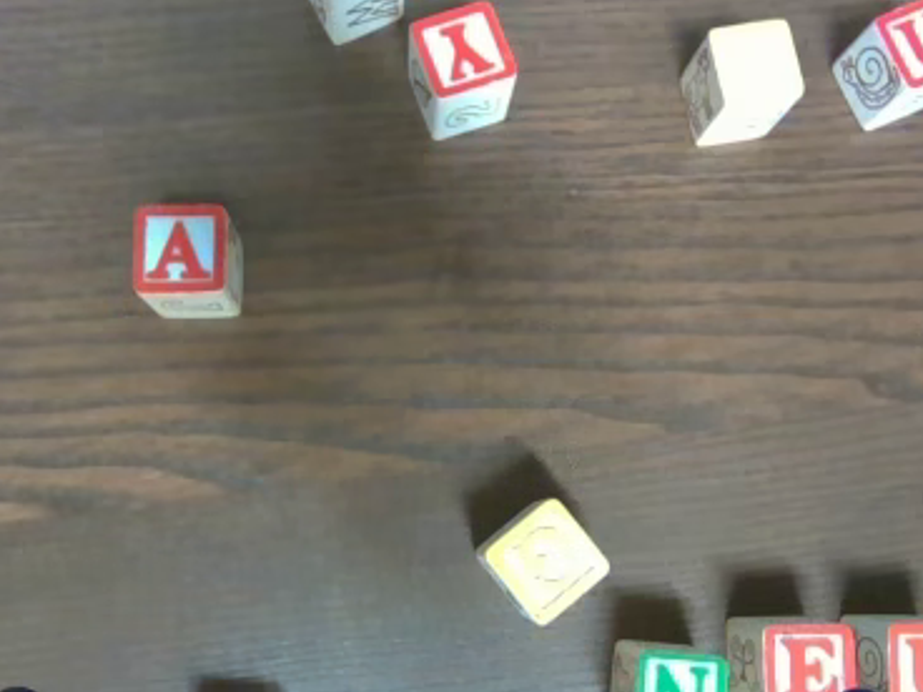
If the goal is to get the green-lettered cube at [670, 683] farther from the photo's vertical midline, should I tap its right or left side?
Left.

Which side of the green-lettered cube at [670, 683] would you tap to send it away from the middle of the picture, right or left?
Left.

